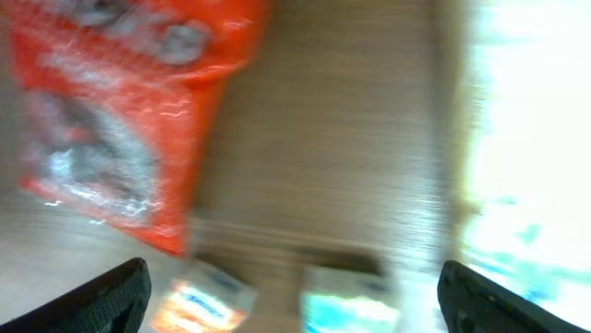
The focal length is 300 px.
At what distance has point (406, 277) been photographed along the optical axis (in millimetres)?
192

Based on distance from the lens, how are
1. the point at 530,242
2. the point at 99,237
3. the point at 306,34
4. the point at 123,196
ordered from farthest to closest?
the point at 99,237 → the point at 123,196 → the point at 530,242 → the point at 306,34

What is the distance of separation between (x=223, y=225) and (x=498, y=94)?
168 mm

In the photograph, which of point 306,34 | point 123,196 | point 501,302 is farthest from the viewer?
point 123,196

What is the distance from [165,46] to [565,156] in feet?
0.651

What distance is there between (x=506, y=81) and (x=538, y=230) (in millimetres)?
87

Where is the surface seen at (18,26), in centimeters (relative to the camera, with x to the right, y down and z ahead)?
(-14.5, -7.3, 15.7)

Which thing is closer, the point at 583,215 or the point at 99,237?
the point at 583,215

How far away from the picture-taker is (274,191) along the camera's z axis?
0.178 m

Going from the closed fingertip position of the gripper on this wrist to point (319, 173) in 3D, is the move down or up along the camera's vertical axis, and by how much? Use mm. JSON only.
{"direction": "up", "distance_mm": 30}

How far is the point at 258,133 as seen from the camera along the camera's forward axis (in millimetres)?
162

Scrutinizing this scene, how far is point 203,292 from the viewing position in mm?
198

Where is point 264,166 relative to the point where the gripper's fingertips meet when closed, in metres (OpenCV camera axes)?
(-0.016, -0.034, 0.076)

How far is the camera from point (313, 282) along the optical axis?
0.202 meters

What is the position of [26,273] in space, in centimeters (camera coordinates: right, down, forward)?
(-24.5, 9.9, 27.3)

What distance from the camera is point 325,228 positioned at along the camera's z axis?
184 millimetres

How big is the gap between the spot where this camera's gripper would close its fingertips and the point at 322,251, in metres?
0.103

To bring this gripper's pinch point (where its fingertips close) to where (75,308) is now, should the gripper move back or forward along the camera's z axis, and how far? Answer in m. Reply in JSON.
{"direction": "back", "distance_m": 0.031}

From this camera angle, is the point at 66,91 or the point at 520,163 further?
the point at 66,91

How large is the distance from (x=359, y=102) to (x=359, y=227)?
0.076 meters

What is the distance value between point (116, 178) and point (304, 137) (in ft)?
0.425

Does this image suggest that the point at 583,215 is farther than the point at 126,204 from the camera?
No

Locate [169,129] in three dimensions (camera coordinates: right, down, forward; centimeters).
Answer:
(-7.0, -2.0, 17.0)

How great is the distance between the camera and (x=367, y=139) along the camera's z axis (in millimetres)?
152

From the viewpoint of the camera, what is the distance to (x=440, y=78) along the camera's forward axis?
0.434ft

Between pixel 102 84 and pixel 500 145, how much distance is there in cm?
20.9

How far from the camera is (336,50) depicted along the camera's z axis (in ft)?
0.441
